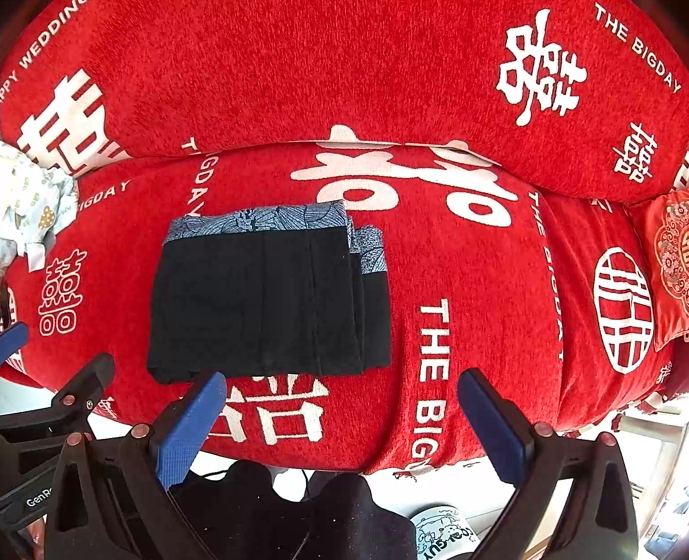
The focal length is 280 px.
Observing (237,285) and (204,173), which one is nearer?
(237,285)

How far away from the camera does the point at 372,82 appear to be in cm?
30.2

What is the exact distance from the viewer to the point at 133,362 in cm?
32.7

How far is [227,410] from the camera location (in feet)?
1.037

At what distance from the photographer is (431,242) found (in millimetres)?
379

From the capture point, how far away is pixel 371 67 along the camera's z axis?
28.2 centimetres

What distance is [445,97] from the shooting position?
0.312 metres

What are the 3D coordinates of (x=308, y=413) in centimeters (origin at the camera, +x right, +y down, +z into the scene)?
(-4.5, 16.8, 31.8)

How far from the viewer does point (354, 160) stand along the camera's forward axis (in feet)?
1.390

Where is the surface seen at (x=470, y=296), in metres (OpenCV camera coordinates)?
(0.175, 0.021, 0.356)

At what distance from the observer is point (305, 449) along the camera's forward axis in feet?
1.038

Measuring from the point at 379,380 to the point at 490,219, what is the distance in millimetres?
308

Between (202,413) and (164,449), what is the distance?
3.1 centimetres

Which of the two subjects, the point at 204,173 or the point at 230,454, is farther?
the point at 204,173

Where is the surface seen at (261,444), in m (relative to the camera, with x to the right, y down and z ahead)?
(-0.114, 0.225, 0.317)

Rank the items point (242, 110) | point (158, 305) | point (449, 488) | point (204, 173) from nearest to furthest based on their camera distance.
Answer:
point (158, 305) < point (242, 110) < point (204, 173) < point (449, 488)

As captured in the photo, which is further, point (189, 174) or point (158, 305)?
point (189, 174)

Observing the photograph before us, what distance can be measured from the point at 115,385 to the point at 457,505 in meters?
1.090

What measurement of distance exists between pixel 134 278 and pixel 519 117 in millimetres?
681

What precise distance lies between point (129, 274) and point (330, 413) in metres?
0.396

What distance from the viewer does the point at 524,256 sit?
388mm

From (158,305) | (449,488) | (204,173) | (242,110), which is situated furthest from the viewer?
(449,488)

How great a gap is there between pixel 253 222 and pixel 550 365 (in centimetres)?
49.3
